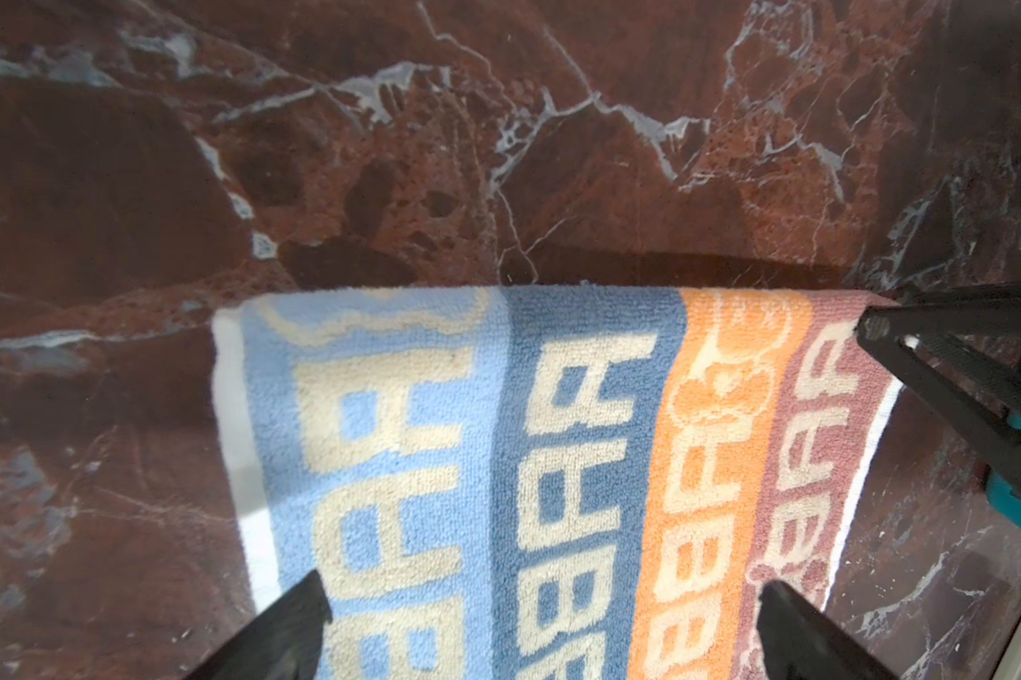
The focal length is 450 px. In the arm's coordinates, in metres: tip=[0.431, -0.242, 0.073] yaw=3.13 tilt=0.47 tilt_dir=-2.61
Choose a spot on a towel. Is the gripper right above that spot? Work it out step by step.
Towel: at (543, 468)
Going straight down, the gripper lands at: (470, 491)
Offset right in the image ≈ 0.025 m
Offset up in the image ≈ 0.002 m
Image right, in the arm's axes = (cos(yaw), sin(yaw)) = (cos(3.13), sin(3.13)) = (-1.000, 0.012)
Image up, in the arm's axes = (-sin(yaw), cos(yaw)) = (-0.012, -1.000)
Move = offset right · image right + offset up · image up = 0.025 · (-1.000, 0.012) + 0.002 · (-0.012, -1.000) = (-0.025, -0.002) m
Target = tip + move = (0.431, -0.242) + (-0.025, -0.002) = (0.406, -0.244) m
Length of the move = √((-0.025)² + (-0.002)²) = 0.025 m
Lined up (within 0.02 m)? 0.025 ≥ 0.02, so no
